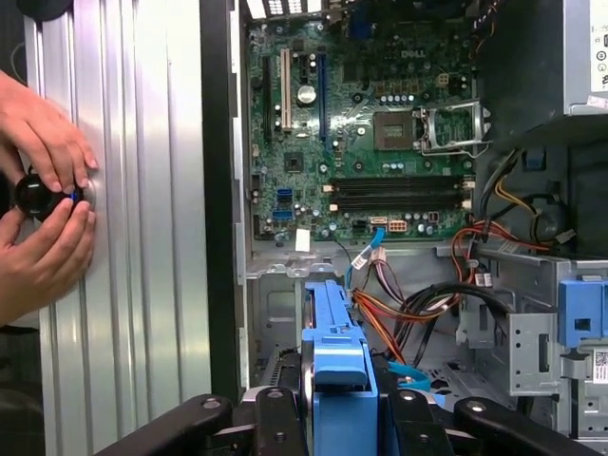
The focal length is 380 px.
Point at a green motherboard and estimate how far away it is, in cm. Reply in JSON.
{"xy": [334, 95], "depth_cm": 41.2}
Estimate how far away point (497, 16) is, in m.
0.358
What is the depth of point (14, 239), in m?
0.415
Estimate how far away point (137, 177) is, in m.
0.444
